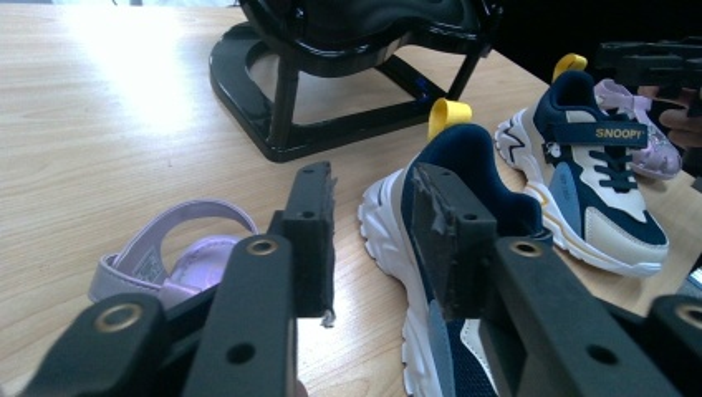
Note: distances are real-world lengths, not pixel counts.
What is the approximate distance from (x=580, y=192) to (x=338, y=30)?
24.9 cm

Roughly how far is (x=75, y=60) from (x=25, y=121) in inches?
3.91

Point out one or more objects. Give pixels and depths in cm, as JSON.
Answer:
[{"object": "sandal", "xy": [204, 267], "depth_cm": 19.1}, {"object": "sneaker", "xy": [464, 166], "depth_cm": 23.7}]

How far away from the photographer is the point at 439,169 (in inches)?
4.50

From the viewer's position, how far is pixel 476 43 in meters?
0.35

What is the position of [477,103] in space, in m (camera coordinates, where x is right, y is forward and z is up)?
(0.176, 0.497, 0.132)

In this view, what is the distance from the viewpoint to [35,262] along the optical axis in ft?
0.67

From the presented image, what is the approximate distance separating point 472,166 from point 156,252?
0.20 m

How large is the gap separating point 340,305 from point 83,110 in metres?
0.27

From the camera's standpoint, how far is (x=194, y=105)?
1.108 ft

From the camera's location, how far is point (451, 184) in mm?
101

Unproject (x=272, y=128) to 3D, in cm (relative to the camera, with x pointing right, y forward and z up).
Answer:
(-6.5, 29.8, 5.8)

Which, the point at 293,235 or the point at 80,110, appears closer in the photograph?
the point at 293,235

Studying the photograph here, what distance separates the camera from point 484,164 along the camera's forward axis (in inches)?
9.23

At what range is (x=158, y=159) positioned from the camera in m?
0.28

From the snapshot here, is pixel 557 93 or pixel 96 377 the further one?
pixel 557 93

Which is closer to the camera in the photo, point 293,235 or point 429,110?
point 293,235

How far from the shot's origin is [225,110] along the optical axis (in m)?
0.34
